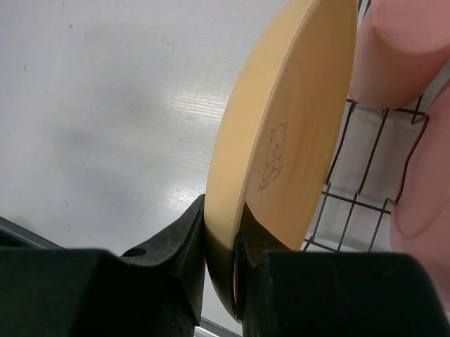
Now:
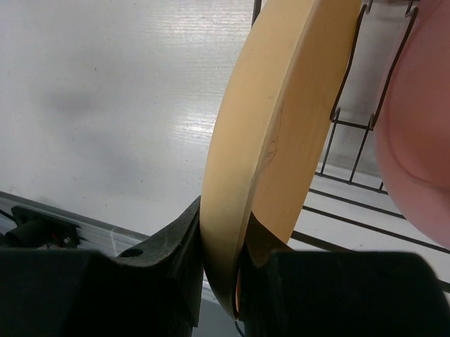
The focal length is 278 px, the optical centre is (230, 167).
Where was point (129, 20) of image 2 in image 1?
[176, 75]
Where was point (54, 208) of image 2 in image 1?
[28, 231]
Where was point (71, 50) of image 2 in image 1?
[114, 87]
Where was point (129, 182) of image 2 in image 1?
[123, 216]
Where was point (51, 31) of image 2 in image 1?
[103, 69]
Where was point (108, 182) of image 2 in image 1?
[101, 213]
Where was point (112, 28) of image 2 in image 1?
[159, 78]
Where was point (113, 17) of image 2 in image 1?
[163, 70]
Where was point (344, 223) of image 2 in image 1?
hidden
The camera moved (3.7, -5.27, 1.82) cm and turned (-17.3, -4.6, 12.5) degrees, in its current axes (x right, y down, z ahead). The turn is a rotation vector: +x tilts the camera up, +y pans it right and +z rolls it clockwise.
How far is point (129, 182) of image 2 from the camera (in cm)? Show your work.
Match in image 1: (123, 216)
Lens distortion: small
Without the rotation = (123, 216) rotated by (17.3, 4.6, -12.5) degrees = (153, 151)
Disparity in y = 151 - 182 = -31 px
Pixels from centre = 151 - 167 = -16 px
Depth = (focal length * move down - pixels from centre * move ahead) / disparity = (278 * (-5.27) - (-16) * 1.82) / (-31) = (-1465.06 - (-29.12)) / (-31) = -1435.94 / (-31) = 46.3 cm
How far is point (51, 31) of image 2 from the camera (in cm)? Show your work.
Match in image 1: (103, 69)
Lens distortion: small
Without the rotation = (103, 69) rotated by (17.3, 4.6, -12.5) degrees = (83, 1)
Disparity in x = 83 - 51 = 32 px
Pixels from centre = 83 - 230 = -147 px
Depth = (focal length * move right - pixels from centre * move ahead) / disparity = (278 * 3.7 - (-147) * 1.82) / 32 = (1028.6 - (-267.54)) / 32 = 1296.14 / 32 = 40.5 cm
